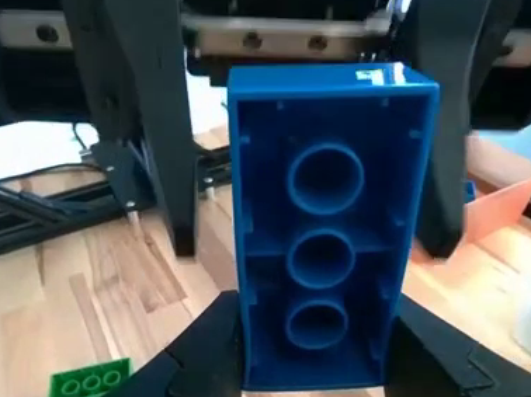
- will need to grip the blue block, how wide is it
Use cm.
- 3.3 centimeters
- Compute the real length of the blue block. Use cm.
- 6.6 centimeters
